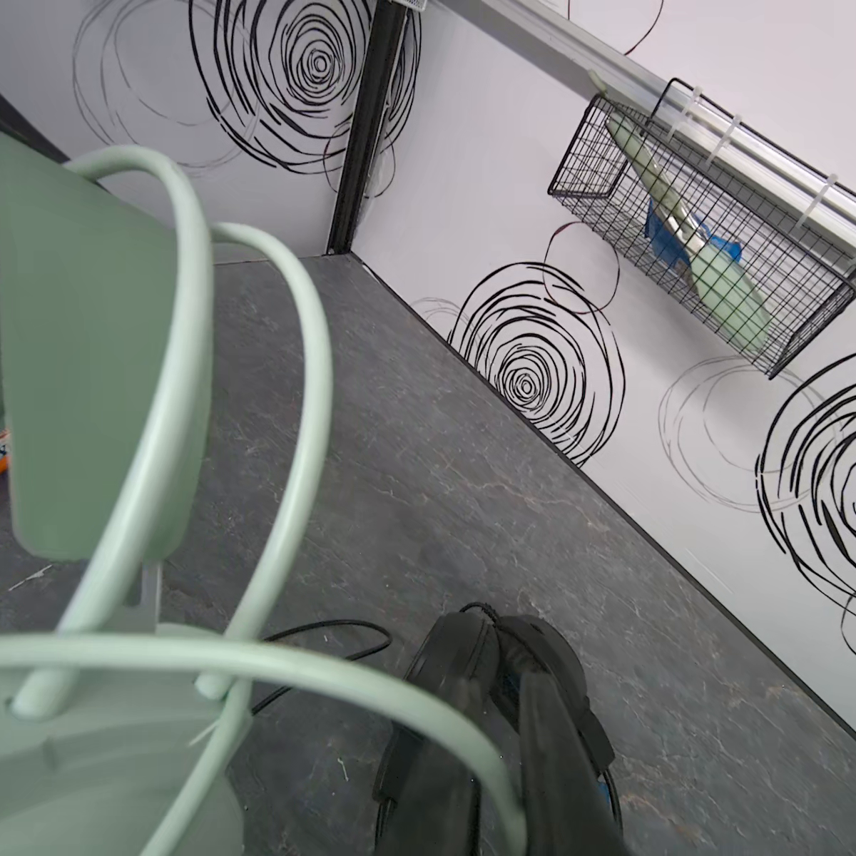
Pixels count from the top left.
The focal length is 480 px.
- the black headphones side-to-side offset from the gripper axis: Left: 11 mm.
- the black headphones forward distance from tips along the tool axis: 176 mm.
